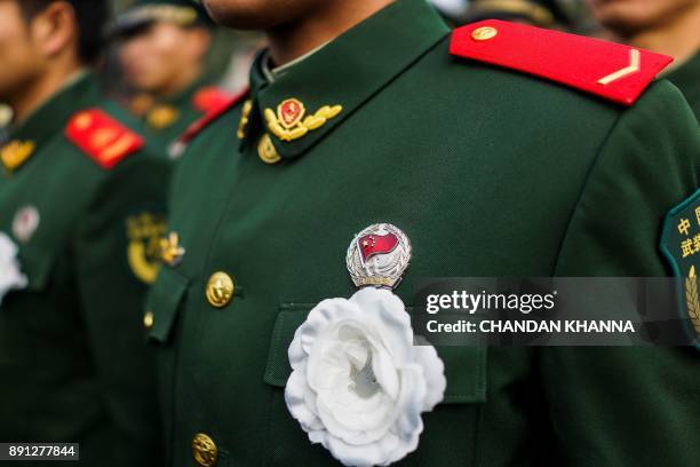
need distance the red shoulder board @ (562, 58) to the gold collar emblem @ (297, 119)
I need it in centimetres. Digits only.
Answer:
17.0
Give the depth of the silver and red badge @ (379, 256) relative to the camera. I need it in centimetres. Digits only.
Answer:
70.5
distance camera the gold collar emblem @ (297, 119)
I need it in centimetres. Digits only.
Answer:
78.6
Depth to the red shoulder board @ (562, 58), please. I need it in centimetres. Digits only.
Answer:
73.5
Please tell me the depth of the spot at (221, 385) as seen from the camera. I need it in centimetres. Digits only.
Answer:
75.3
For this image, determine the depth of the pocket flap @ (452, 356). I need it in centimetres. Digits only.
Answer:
68.8
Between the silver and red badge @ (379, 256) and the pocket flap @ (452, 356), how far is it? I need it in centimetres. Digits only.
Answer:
7.0
